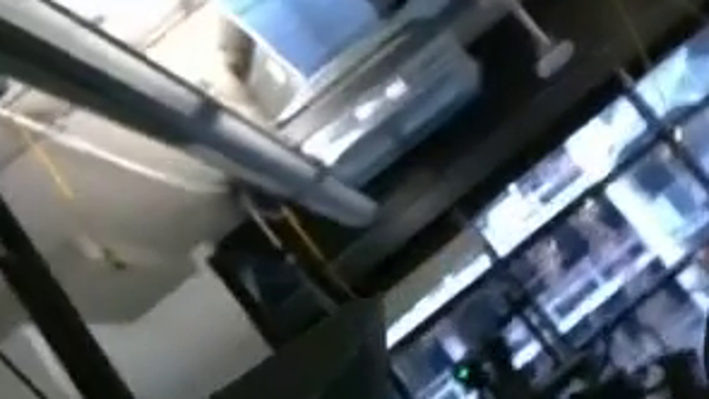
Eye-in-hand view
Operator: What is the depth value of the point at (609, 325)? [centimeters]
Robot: 406.5
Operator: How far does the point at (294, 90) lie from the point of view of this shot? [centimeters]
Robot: 372.7
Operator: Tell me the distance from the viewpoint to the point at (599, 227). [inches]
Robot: 167.4
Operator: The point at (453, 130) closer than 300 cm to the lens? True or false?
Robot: false
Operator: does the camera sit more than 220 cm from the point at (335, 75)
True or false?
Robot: true
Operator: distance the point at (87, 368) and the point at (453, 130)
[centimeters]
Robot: 388.0
